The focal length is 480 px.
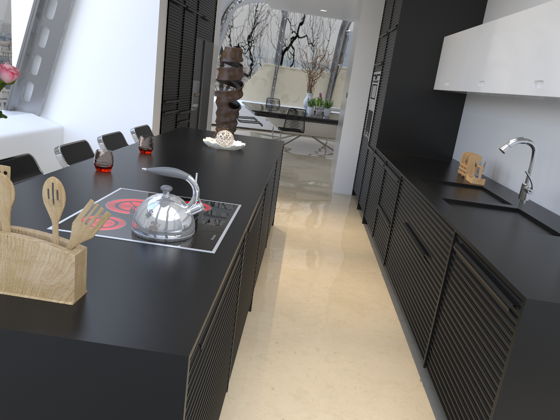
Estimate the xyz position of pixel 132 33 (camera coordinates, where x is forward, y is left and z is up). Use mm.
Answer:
(4950, 1504, 1806)

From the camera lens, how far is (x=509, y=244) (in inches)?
84.5

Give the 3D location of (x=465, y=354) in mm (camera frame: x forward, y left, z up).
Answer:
(2024, -772, -601)

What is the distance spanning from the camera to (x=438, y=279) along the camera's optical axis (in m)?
2.49

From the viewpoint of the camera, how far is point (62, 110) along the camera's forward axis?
5214 millimetres

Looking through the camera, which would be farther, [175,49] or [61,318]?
[175,49]

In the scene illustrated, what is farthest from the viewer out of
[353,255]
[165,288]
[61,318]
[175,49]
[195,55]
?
[195,55]

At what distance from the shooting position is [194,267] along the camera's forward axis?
57.2 inches

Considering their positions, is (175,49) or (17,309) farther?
(175,49)

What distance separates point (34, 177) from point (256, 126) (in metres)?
10.5

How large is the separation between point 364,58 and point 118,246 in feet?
17.8

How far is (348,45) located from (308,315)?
1102 centimetres

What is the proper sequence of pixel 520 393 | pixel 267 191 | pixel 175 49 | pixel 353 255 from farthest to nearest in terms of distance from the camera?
pixel 175 49 → pixel 353 255 → pixel 267 191 → pixel 520 393

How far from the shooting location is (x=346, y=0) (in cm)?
865

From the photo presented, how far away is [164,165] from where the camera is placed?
283 centimetres

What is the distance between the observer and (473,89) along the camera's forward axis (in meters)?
3.75

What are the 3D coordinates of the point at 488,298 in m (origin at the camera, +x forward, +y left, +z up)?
(1.86, -0.80, -0.34)

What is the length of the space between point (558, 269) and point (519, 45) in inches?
68.7

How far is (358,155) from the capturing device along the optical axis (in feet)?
21.7

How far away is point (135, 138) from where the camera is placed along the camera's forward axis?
4207 millimetres

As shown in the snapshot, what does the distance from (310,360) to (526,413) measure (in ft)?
3.83

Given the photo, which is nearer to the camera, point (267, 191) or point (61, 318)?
point (61, 318)

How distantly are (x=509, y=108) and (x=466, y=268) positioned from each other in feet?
7.46
